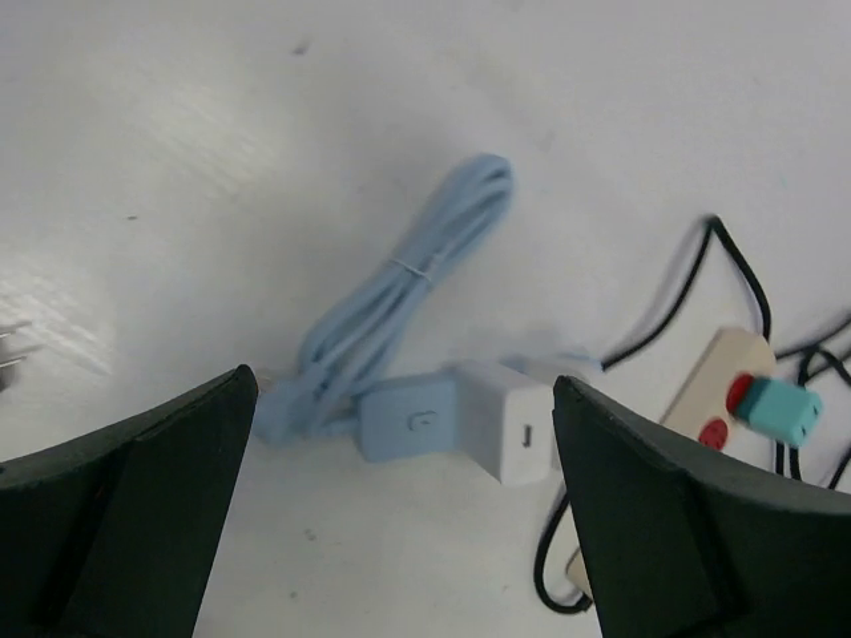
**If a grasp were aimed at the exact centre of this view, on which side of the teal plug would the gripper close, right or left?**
left

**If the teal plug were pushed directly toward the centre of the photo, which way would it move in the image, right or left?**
left

